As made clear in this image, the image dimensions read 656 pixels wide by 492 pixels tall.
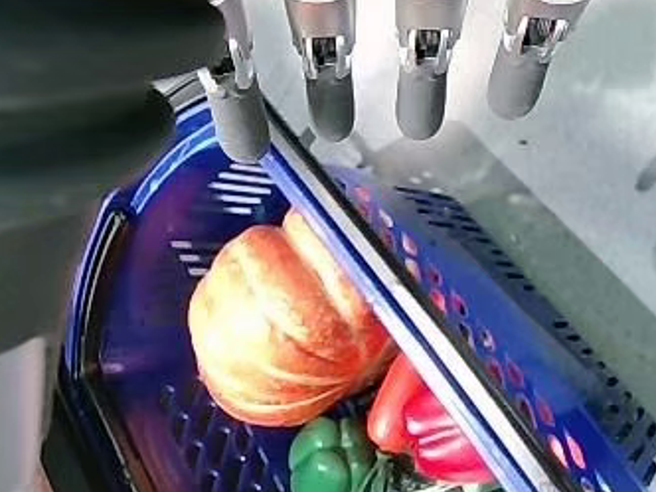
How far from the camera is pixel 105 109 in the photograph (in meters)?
0.057

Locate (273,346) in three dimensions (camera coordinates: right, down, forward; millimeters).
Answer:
(-39, 74, 452)

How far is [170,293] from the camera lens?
567mm

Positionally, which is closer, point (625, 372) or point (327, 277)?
point (327, 277)

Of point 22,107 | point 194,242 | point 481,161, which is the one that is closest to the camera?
point 22,107

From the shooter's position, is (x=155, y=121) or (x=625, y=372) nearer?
(x=155, y=121)

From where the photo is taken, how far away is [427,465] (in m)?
0.438

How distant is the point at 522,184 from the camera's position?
65.8 centimetres

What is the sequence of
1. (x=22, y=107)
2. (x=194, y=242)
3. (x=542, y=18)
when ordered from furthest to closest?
(x=194, y=242) → (x=542, y=18) → (x=22, y=107)

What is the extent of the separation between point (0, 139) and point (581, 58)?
0.662m

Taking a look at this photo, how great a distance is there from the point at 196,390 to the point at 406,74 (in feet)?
1.533

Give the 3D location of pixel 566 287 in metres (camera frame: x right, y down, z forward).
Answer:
(0.243, 0.043, 0.626)

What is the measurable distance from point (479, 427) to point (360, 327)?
0.192 m

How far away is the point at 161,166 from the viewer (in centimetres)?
47.4

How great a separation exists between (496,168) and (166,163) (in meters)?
0.365

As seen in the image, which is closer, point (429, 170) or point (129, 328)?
point (129, 328)

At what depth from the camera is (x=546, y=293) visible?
0.638 meters

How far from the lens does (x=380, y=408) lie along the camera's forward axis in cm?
49.2

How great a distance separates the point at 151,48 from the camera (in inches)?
2.29

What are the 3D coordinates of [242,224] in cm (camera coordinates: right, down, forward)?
(-7.5, -1.8, 56.5)

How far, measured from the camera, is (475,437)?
28.3 centimetres

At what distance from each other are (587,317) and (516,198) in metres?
0.144

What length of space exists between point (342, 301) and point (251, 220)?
146mm
